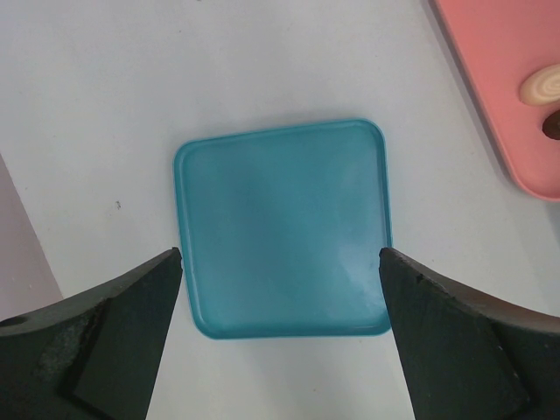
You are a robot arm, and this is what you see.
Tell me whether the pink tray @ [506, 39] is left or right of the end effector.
right
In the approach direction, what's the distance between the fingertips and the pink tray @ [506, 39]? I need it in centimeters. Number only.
18.3
